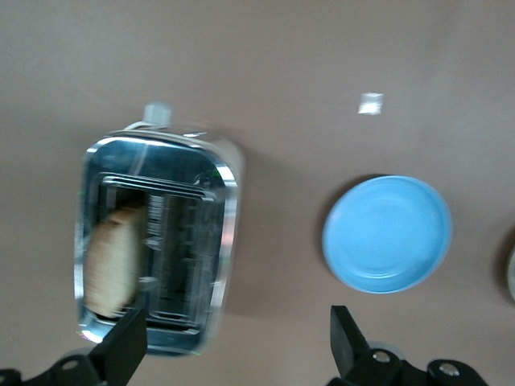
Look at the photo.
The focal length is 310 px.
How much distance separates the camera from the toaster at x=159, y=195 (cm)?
30.6cm

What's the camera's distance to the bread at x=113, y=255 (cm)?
29.1cm

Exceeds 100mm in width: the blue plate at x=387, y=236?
yes

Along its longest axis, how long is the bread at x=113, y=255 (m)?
0.105m

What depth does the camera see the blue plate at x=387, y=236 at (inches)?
20.0in

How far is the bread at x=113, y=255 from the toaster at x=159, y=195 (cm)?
7.0cm

